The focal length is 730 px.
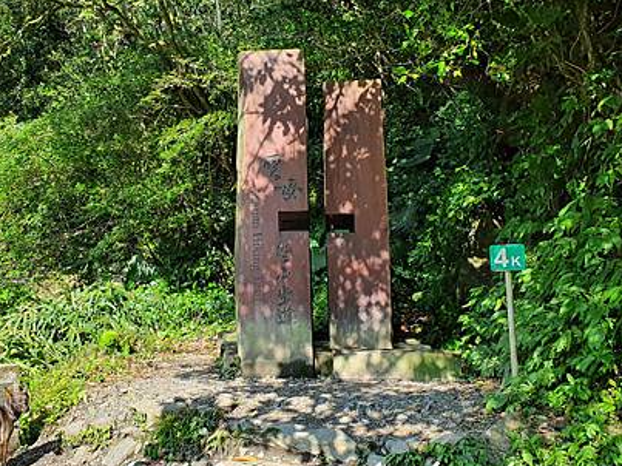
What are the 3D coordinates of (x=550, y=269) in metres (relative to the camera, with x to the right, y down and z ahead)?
(1.67, 0.26, 5.31)

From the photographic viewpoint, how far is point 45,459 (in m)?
5.18

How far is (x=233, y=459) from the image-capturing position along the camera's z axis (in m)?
4.60

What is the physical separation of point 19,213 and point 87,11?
332 centimetres

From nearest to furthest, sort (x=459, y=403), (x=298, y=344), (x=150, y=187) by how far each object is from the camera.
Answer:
(x=459, y=403)
(x=298, y=344)
(x=150, y=187)

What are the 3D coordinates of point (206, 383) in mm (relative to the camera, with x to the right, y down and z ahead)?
(-864, 1237, 5974)

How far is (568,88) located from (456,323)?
245cm

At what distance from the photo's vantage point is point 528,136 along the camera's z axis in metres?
6.29

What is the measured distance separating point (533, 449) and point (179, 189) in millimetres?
5695

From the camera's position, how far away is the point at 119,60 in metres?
9.93

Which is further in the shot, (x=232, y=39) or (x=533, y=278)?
(x=232, y=39)

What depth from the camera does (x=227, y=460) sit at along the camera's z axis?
4598mm

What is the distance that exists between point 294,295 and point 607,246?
8.56ft

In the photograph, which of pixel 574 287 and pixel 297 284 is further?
pixel 297 284

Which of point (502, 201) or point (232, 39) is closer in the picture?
point (502, 201)

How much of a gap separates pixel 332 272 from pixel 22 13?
6.70 m

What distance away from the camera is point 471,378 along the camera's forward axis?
242 inches

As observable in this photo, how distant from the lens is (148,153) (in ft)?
30.2

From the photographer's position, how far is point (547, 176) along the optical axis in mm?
5707

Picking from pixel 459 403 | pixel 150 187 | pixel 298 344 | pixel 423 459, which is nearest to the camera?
pixel 423 459

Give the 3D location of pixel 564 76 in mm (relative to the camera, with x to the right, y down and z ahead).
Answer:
(1867, -1161, 5611)

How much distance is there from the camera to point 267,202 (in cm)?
641

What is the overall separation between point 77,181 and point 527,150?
5643 mm
